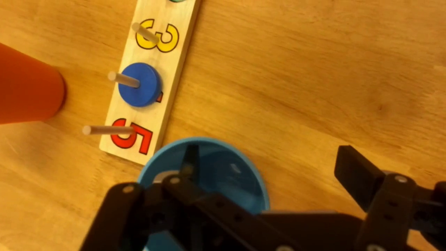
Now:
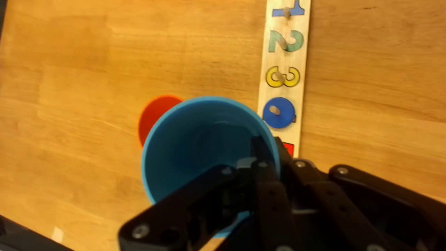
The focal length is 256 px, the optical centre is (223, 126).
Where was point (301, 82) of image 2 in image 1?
[178, 48]
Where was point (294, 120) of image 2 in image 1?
[159, 99]
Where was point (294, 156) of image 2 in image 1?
[151, 148]
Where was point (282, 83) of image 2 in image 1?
[154, 45]
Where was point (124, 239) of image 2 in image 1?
on the gripper
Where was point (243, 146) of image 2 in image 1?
out of view
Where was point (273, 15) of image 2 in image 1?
out of view
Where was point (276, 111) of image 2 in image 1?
[134, 82]
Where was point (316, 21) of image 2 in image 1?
out of view
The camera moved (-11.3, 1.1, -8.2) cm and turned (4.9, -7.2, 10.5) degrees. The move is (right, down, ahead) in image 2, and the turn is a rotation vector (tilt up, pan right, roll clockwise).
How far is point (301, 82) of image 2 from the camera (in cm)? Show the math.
In image 1: (178, 48)
Lens distortion: small
Corrected for the turn = (178, 48) rotated by (-4.9, 7.2, -10.5) degrees = (200, 79)
Disparity in x = 200 − 301 = -101 px
Pixels from centre = 200 − 223 = -23 px
Depth = (focal length × move right − pixels from centre × move ahead) / disparity = (256 × (-11.3) − (-23) × (-8.2)) / (-101) = (-2892.8 − 188.6) / (-101) = -3081.4 / (-101) = 30.5 cm
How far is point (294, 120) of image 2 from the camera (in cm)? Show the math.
In image 1: (159, 99)
Lens distortion: small
Corrected for the turn = (159, 99) rotated by (-4.9, 7.2, -10.5) degrees = (191, 130)
Disparity in x = 191 − 294 = -103 px
Pixels from centre = 191 − 223 = -32 px
Depth = (focal length × move right − pixels from centre × move ahead) / disparity = (256 × (-11.3) − (-32) × (-8.2)) / (-103) = (-2892.8 − 262.4) / (-103) = -3155.2 / (-103) = 30.6 cm
